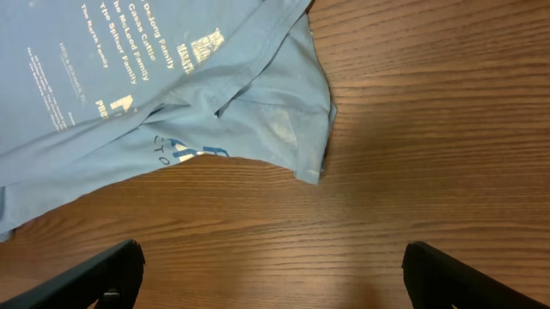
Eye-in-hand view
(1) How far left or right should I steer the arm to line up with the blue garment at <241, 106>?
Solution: Approximately 3.9 centimeters left.
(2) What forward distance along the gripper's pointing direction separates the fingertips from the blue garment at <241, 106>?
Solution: About 25.9 centimeters, forward only.
